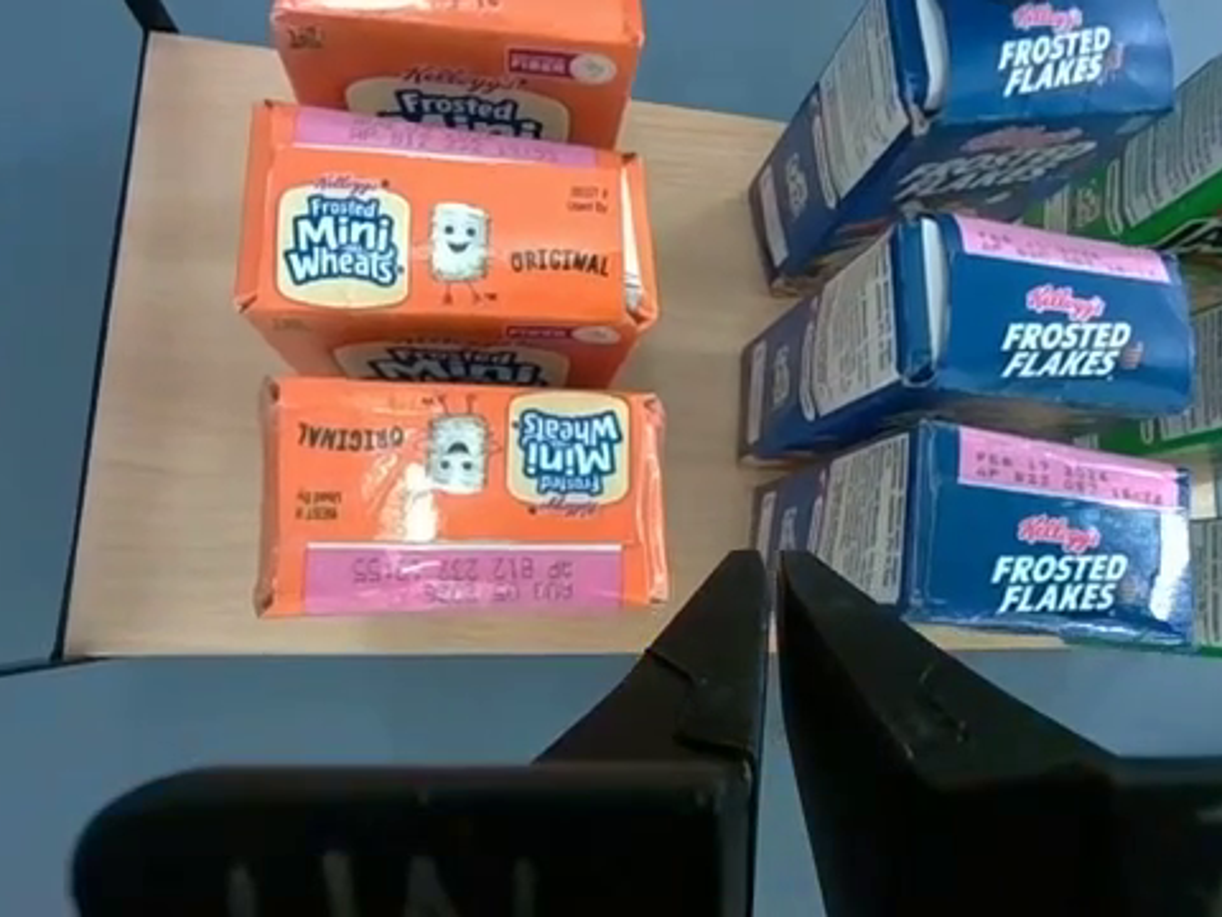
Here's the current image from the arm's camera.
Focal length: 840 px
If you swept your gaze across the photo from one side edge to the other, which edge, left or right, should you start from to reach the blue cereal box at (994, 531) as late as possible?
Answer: left
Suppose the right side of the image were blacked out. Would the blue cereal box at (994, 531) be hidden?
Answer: yes
